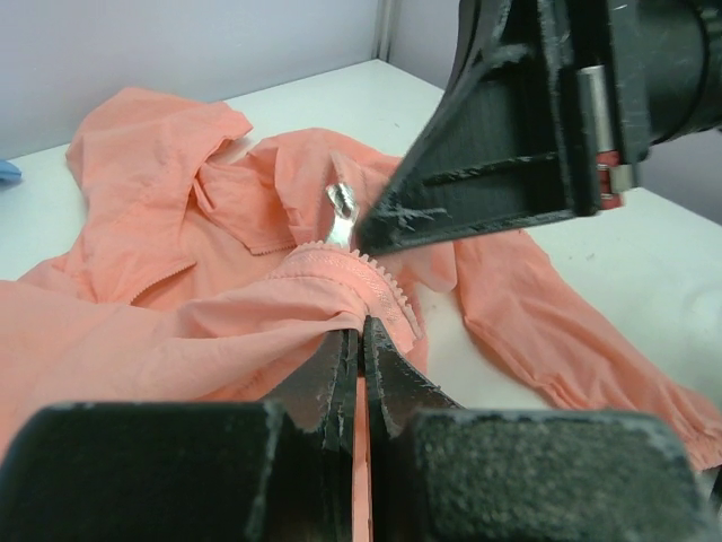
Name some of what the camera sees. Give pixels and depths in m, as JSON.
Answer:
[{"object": "zip teeth", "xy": [390, 280], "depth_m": 0.154}]

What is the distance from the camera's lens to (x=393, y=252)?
0.17 meters

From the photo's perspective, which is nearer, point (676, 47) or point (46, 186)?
point (676, 47)

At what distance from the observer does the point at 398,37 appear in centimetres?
82.7

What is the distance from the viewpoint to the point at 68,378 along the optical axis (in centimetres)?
24.8

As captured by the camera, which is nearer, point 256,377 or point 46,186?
point 256,377

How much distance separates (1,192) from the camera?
46.8 centimetres

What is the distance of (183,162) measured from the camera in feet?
1.51

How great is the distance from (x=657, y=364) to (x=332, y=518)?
0.42 m

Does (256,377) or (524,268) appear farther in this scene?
(524,268)

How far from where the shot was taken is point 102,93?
1.823ft

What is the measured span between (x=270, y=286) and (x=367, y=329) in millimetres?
39

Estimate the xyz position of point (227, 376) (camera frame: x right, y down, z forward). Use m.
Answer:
(-0.043, 0.033, 0.142)

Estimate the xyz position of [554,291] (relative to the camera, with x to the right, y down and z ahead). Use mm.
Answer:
(175, 15, 399)

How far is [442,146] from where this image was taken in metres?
0.17

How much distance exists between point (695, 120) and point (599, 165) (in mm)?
57

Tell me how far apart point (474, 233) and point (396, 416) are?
0.11 meters

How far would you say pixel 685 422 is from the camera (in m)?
0.33
